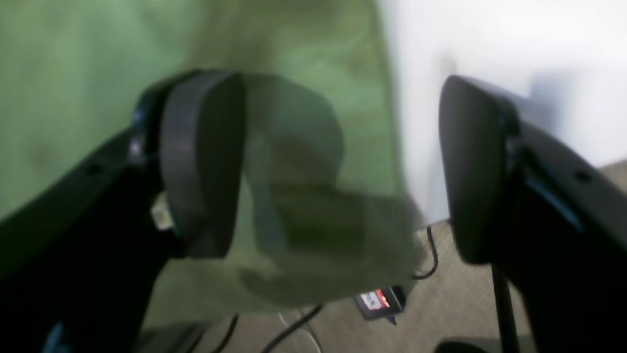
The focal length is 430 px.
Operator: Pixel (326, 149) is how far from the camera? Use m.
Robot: 0.119
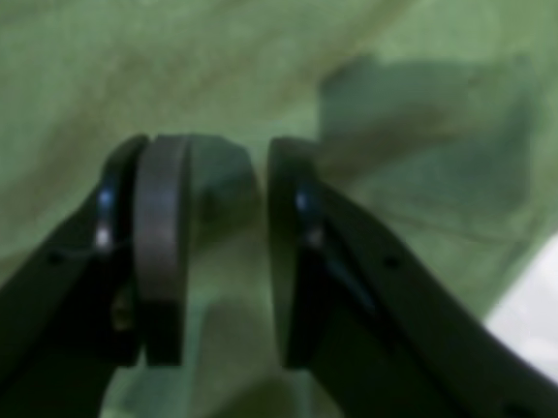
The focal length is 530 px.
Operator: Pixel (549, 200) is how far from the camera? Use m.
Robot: 0.131
